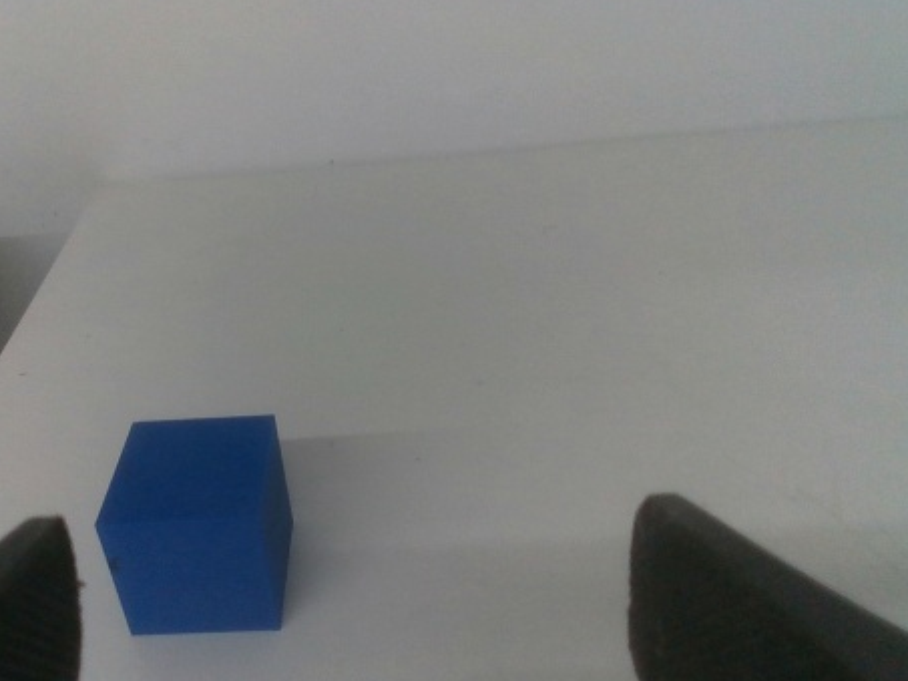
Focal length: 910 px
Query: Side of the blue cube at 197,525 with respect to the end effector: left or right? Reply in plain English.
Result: Aligning the TCP with the blue cube at 197,525 requires a shift to the left.
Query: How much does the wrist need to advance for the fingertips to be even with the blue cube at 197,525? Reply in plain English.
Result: The blue cube at 197,525 lies ahead of the gripper tips, along the gripper axis, by 11.8 centimeters.
